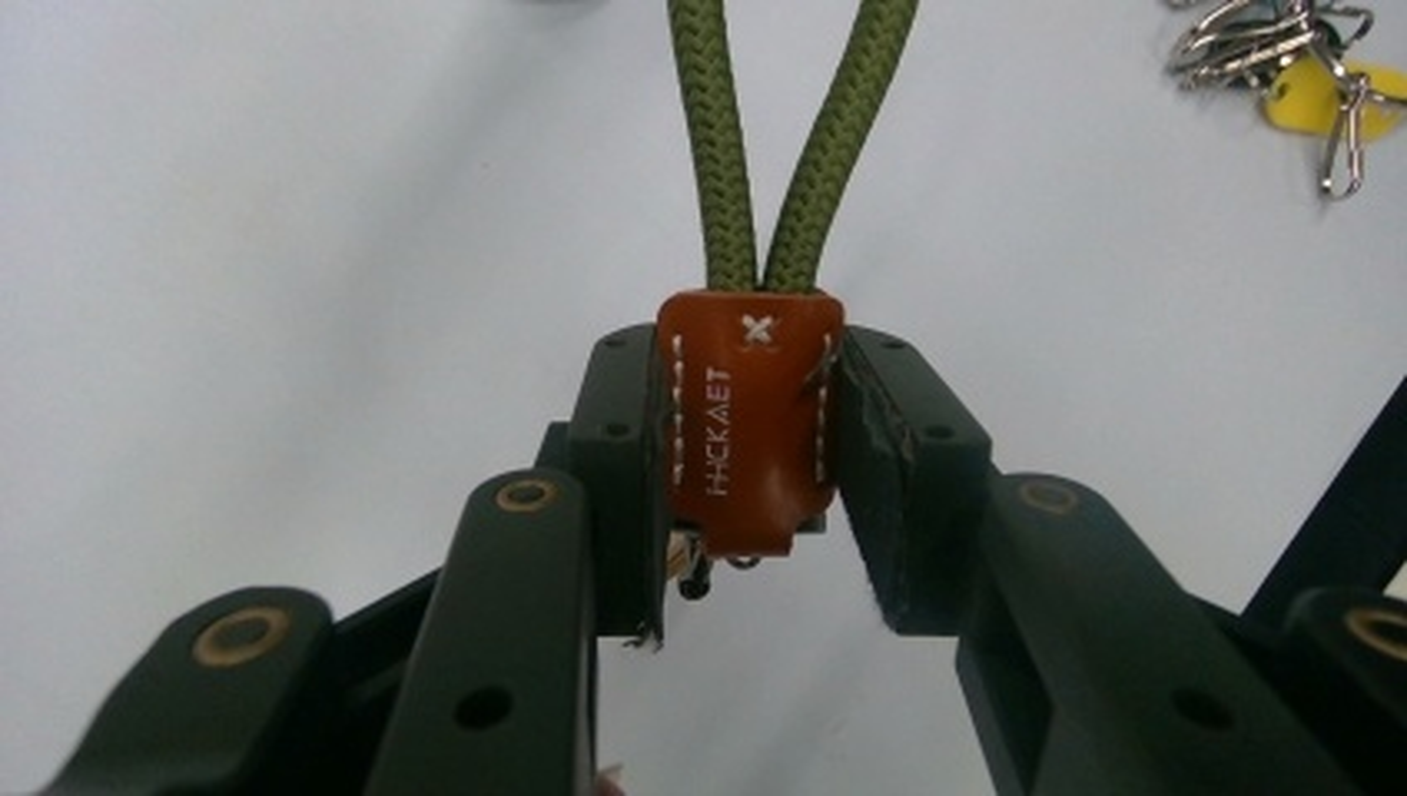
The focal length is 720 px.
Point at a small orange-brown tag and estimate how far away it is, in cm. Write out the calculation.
Position in the image: (748, 343)
Edge pixels: (749, 293), (749, 555)
Span in pixels = 555 - 293 = 262 px
Physical span ≈ 3.8 cm
Depth = focal length × physical span / span in pixels = 720 × 3.8 / 262 = 10.4 cm
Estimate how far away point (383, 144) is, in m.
0.211
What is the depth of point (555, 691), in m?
0.053
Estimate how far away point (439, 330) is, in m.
0.210
